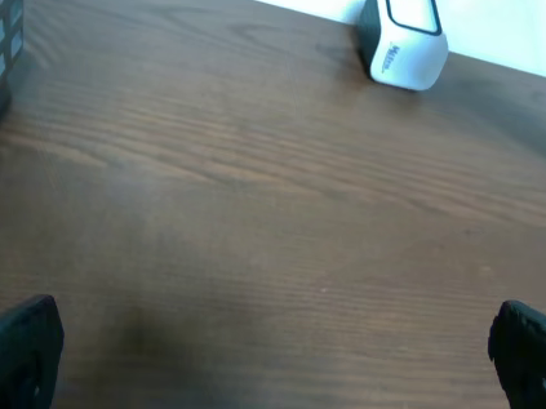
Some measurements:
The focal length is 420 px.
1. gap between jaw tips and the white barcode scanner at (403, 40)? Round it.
0.42 meters
